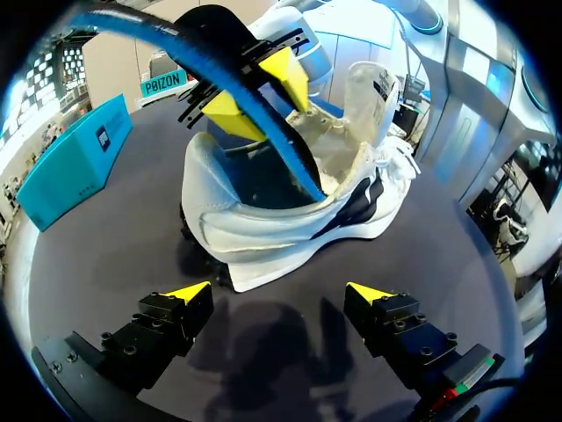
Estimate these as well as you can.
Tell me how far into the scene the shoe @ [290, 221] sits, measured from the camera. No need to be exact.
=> 110 millimetres
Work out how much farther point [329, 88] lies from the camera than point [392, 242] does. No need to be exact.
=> 1830 millimetres
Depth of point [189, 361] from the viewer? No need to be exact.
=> 109 millimetres
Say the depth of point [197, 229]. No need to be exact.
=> 111 millimetres
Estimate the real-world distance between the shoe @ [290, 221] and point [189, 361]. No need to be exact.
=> 150 millimetres
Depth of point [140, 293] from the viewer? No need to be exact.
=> 142 millimetres
